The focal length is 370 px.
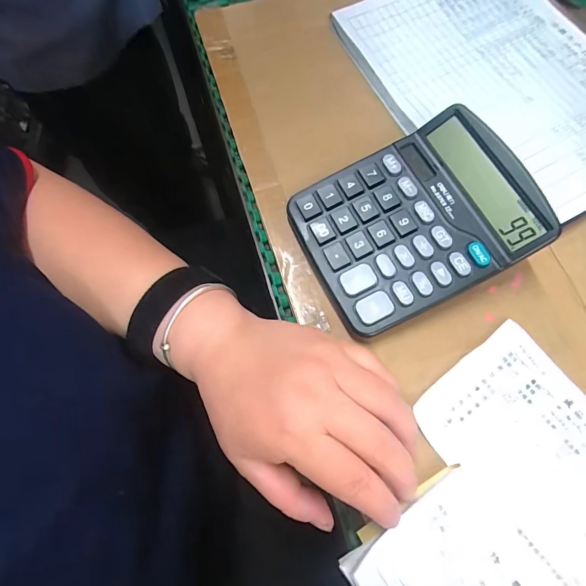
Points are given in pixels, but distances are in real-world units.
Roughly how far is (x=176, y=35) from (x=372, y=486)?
0.779m

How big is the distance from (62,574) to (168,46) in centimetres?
82.9

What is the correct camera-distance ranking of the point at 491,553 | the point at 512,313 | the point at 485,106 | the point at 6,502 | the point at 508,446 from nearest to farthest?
the point at 6,502 < the point at 491,553 < the point at 508,446 < the point at 512,313 < the point at 485,106

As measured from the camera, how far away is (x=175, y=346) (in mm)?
228

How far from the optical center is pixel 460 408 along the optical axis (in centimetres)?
23.3

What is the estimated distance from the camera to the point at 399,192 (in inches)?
10.06

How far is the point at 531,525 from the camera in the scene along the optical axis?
0.213 metres

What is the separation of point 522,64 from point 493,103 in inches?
2.23

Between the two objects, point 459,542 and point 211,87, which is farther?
point 211,87

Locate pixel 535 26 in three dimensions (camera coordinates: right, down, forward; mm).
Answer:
(218, -239, 332)

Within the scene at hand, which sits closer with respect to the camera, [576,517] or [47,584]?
[47,584]

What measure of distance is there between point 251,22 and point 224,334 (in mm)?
281

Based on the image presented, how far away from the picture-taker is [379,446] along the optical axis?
0.606 ft

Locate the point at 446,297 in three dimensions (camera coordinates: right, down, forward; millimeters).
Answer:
(98, 3, 237)

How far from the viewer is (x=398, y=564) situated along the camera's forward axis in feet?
0.642

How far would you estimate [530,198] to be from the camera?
23.3cm

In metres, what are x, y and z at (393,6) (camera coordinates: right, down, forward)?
(0.088, -0.251, 0.324)

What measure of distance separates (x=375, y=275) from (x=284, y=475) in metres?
0.134

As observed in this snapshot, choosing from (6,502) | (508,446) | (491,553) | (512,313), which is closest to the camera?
(6,502)

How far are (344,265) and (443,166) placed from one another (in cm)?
10.0

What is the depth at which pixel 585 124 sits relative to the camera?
0.295m

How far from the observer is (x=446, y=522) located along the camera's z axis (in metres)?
0.205

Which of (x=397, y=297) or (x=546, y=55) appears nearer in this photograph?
(x=397, y=297)
